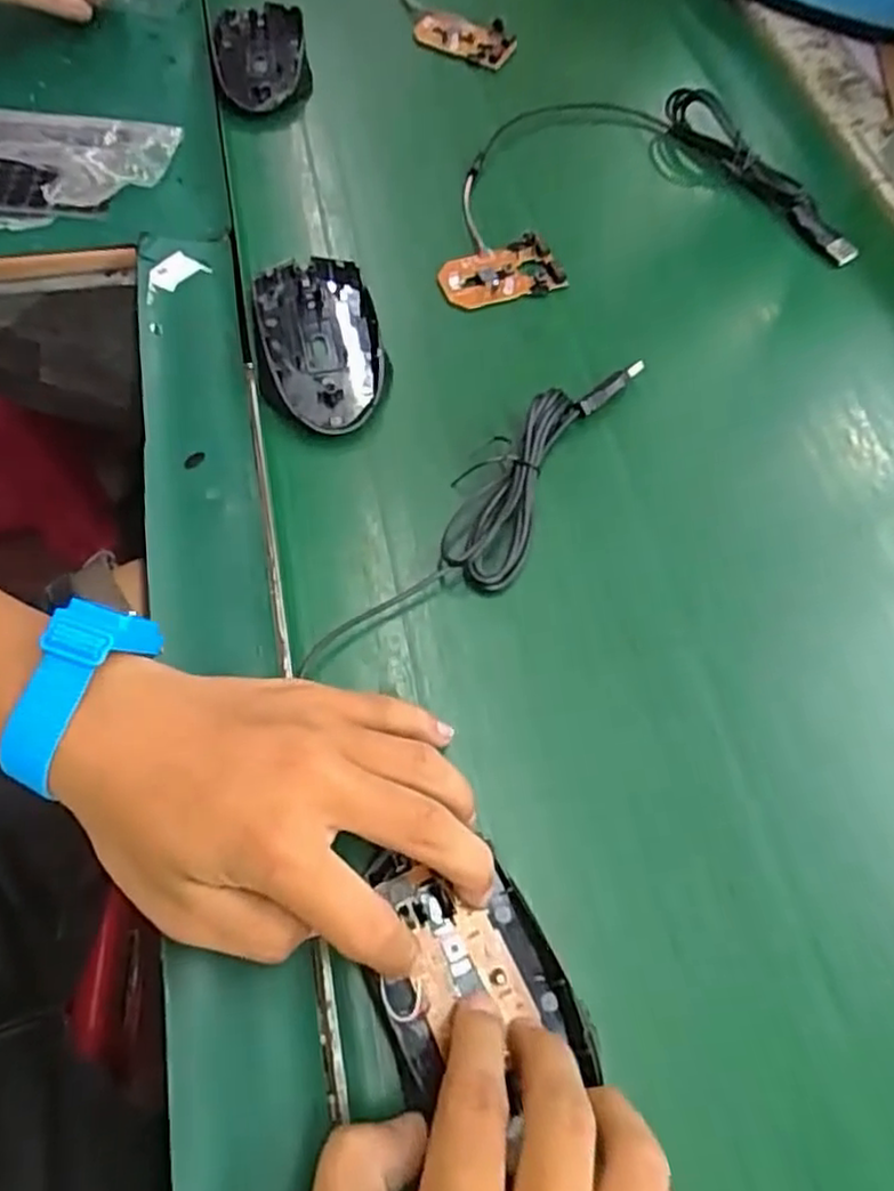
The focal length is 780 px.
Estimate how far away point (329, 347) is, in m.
0.396
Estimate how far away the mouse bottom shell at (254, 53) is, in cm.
52.2
